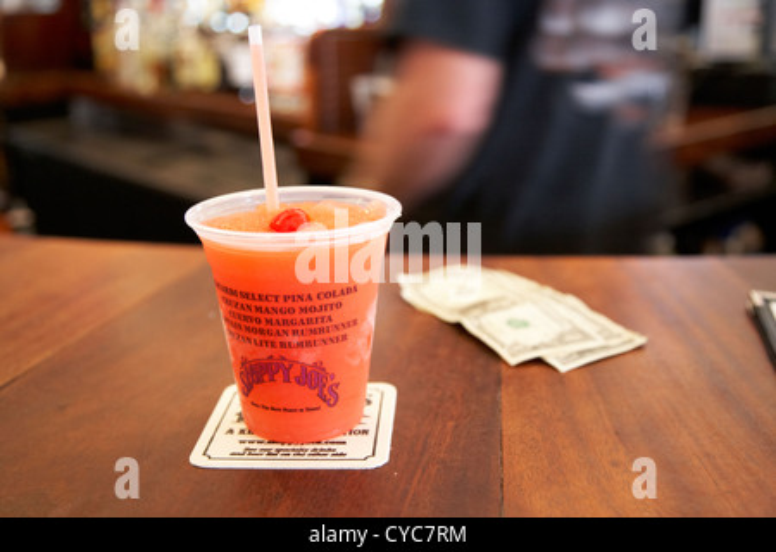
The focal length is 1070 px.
Measured point to point, the plastic cup located at (297, 311) and the folded money on bar located at (518, 316) are 19.7 centimetres apart.
The actual distance between the paper coaster located at (288, 456) and the pink straw located at (262, 114) is close to 16.1 centimetres.
Taking the paper coaster located at (288, 456) as the reference, the folded money on bar located at (518, 316) is farther away by 14.8 centimetres.
The cup rim located at (290, 238) sits 47.8 centimetres from the camera.
The 3D distance between the cup rim located at (290, 238) and the surface at (207, 366) comes to 14.6 centimetres.
The straight-line distance between the surface at (547, 49) and the surface at (511, 42) is 3.6 centimetres.
The camera sees the plastic cup located at (297, 311) at a depth of 49.6 centimetres.
